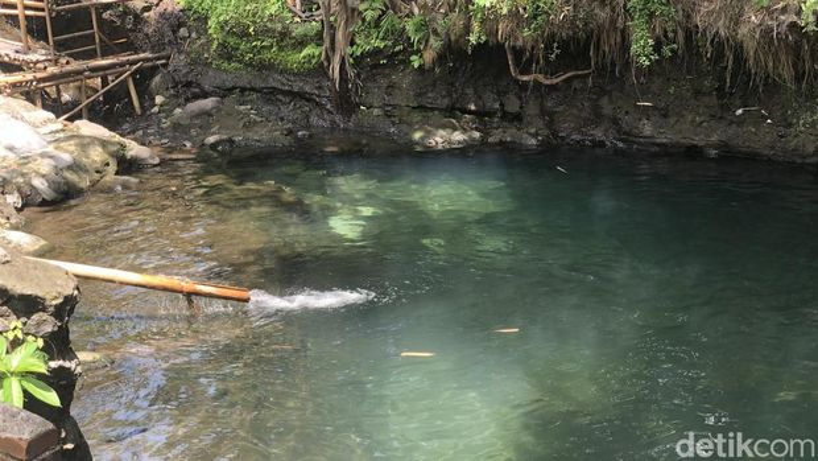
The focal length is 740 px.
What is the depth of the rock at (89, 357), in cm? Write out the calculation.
Opposite edges: (76, 356), (102, 356)
True size ≈ 23.2 cm
Apparent size = 102 − 76 = 26 px
Depth = focal length × true size ÷ apparent size = 740 × 23.2 ÷ 26 = 660.3 cm
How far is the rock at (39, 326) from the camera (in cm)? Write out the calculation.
Opposite edges: (24, 324), (60, 324)
True size ≈ 22.4 cm
Apparent size = 60 − 24 = 36 px
Depth = focal length × true size ÷ apparent size = 740 × 22.4 ÷ 36 = 460.4 cm
